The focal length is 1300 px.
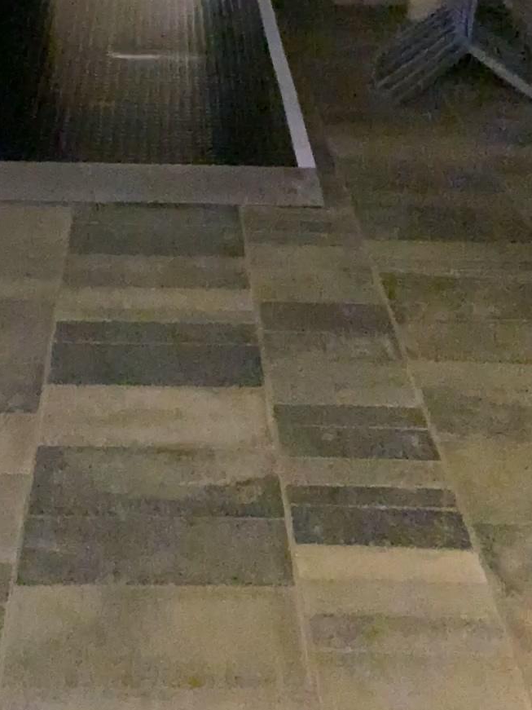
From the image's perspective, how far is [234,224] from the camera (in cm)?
338

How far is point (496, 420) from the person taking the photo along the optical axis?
8.50ft

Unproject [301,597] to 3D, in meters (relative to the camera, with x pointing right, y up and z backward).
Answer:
(0.05, -0.38, -2.08)

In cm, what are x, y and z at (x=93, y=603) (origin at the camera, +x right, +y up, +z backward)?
(-27, -39, -204)

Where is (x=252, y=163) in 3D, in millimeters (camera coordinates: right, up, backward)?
(-40, 560, -3785)

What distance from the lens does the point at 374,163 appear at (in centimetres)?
388

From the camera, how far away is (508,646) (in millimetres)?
2018

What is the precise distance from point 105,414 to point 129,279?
60cm

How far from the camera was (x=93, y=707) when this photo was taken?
1.84 m

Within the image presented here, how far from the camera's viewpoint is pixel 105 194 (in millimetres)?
3518

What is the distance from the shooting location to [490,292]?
122 inches

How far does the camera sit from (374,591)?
211 cm

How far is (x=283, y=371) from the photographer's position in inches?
107
